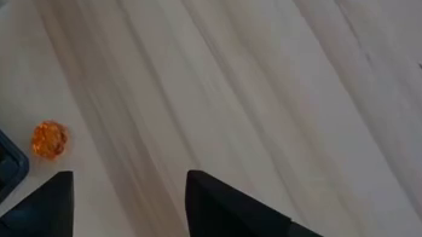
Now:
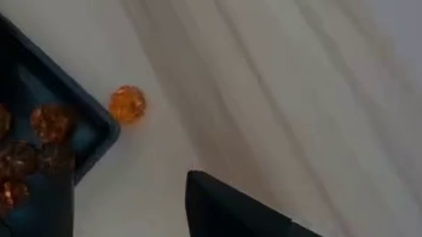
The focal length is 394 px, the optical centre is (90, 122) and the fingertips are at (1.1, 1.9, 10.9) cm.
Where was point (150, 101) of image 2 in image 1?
[70, 137]
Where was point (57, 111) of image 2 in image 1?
out of view
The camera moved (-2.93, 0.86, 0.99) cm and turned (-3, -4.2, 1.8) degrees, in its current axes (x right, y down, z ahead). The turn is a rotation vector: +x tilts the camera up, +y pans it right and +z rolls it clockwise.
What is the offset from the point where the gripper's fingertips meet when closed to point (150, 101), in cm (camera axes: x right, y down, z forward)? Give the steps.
Same point in image 1: (70, 137)
Lens distortion: small
Corrected for the turn = (70, 137) rotated by (3, 4.2, -1.8) degrees = (99, 117)
Disparity in x = 99 - 150 = -51 px
Pixels from centre = 99 - 90 = 9 px
Depth = (focal length * move right - pixels from centre * move ahead) / disparity = (394 * (-2.93) - 9 * 0.99) / (-51) = (-1154.42 - 8.91) / (-51) = -1163.33 / (-51) = 22.8 cm
Right of the camera = (x - centre x) * depth / focal length = (150 - 90) * 22.8 / 394 = 3.5 cm
Down from the camera = (y - centre y) * depth / focal length = (101 - 122) * 22.8 / 394 = -1.2 cm
From the fingertips = (right, down, depth) - fingertips = (3.5, -1.2, 22.8) - (1.1, 1.9, 10.9) = (2.4, -3.1, 11.9) cm
If I closed now, would that point be between the fingertips? no
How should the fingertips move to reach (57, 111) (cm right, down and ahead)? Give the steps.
Same point in image 1: out of view, so can't triangulate
Depth by eye ~ 23.9 cm
Right of the camera = (x - centre x) * depth / focal length = (57 - 90) * 23.9 / 394 = -2.0 cm
Down from the camera = (y - centre y) * depth / focal length = (111 - 122) * 23.9 / 394 = -0.7 cm
From the fingertips = (right, down, depth) - fingertips = (-2.0, -0.7, 23.9) - (1.1, 1.9, 10.9) = (-3.1, -2.6, 13.0) cm
If I closed now, would that point be between the fingertips? no
